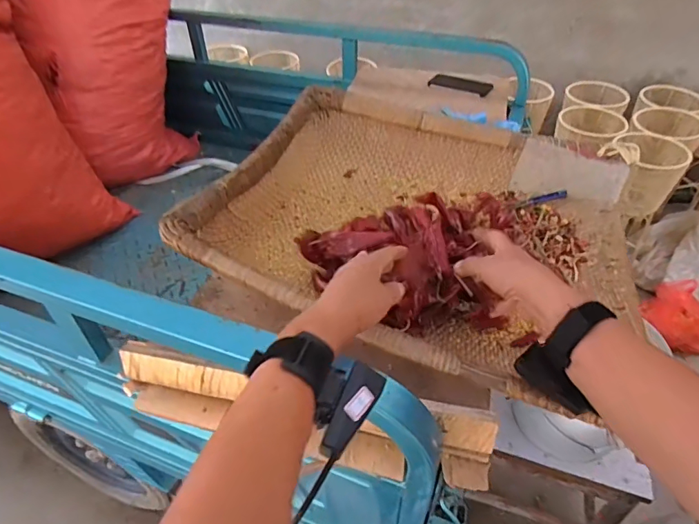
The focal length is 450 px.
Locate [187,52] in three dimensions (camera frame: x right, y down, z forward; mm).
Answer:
(-528, -681, 1461)

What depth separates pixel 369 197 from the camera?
2.812 feet

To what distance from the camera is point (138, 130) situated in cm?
139.2

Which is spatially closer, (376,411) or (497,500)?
(376,411)

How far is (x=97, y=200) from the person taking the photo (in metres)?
1.215

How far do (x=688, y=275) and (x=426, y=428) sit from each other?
1.745 m

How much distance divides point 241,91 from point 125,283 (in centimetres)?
79.3

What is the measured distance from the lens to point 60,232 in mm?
1118

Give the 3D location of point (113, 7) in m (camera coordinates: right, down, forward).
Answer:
(-0.637, -0.686, 1.212)

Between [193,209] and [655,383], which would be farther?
[193,209]

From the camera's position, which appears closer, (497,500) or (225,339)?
(225,339)

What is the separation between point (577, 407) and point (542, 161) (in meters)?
0.585

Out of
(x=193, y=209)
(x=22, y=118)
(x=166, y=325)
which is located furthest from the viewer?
(x=22, y=118)

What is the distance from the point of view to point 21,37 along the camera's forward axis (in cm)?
117.4

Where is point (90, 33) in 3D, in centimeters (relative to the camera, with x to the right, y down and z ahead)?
(-68.9, -60.9, 119.5)

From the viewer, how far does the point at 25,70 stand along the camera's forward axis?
109.1 centimetres

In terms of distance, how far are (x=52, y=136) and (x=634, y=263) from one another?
84.56 inches

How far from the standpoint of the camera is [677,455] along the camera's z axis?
0.309 metres

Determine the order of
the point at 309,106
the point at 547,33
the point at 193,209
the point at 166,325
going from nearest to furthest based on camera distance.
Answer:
the point at 166,325 < the point at 193,209 < the point at 309,106 < the point at 547,33

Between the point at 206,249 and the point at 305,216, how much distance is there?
0.952 feet

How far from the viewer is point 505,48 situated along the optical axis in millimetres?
1135

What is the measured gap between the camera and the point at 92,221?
3.884 ft

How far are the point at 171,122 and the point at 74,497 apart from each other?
123.2 cm
